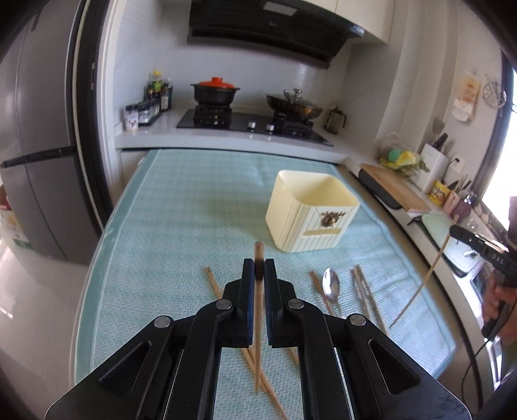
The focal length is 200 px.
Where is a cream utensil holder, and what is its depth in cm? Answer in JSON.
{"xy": [309, 211], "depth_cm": 33.4}
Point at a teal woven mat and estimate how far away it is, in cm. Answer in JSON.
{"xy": [180, 226], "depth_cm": 39.9}
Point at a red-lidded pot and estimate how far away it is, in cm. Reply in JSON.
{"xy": [215, 92], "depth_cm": 77.6}
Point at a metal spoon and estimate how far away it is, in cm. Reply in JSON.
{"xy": [331, 286], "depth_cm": 33.4}
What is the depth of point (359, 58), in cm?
87.7
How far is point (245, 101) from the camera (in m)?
1.12
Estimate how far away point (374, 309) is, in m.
0.32
